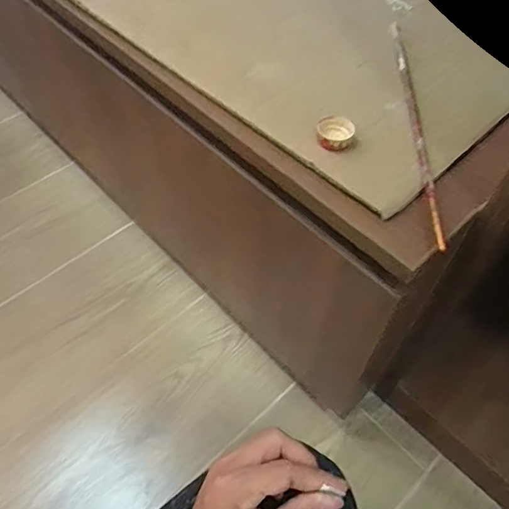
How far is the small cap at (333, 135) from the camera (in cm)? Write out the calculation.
Edges: (316, 133), (355, 133)
True size parallel to the image plane: about 3.2 cm
Apparent size = 355 - 316 = 39 px
Focal length: about 490 px
Depth = focal length * true size / apparent size = 490 * 3.2 / 39 = 40.2 cm
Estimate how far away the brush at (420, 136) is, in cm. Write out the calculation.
Edges: (394, 22), (442, 252)
True size parallel to the image plane: about 20.4 cm
Apparent size = sqrt((442 - 394)^2 + (252 - 22)^2) = 235 px
Depth = focal length * true size / apparent size = 490 * 20.4 / 235 = 42.5 cm
